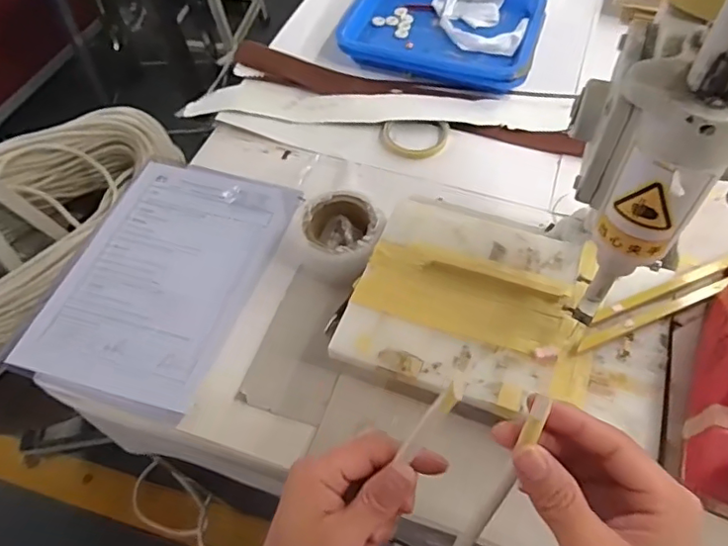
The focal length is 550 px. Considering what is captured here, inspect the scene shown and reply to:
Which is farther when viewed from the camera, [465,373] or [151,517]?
[151,517]

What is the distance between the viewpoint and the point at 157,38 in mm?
1776

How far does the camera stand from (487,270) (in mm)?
552

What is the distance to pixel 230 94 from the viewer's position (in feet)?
2.527

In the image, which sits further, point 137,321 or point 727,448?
point 137,321

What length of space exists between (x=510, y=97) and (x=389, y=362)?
17.80 inches

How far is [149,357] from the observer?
22.90 inches

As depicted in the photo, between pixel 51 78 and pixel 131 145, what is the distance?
95.0 centimetres

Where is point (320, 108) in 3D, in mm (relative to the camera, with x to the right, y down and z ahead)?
(-59, -230, 774)

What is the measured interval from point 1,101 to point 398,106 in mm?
1391

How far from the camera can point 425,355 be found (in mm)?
506

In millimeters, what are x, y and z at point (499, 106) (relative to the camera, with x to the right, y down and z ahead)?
(185, -228, 746)

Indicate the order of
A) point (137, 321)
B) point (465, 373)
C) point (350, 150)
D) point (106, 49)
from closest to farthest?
1. point (465, 373)
2. point (137, 321)
3. point (350, 150)
4. point (106, 49)

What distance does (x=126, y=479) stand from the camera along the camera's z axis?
120.1 cm

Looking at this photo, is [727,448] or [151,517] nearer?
[727,448]

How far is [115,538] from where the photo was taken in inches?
51.93

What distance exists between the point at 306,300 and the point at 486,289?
19.7cm

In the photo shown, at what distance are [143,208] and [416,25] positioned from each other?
0.478 meters

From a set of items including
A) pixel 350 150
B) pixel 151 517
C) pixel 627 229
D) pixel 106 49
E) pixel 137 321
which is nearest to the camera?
pixel 627 229

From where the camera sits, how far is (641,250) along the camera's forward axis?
373 millimetres

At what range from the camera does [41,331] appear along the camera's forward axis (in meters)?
0.597

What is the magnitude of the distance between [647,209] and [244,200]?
47.9 cm

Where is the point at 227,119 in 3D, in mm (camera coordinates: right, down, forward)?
(-183, -208, 756)
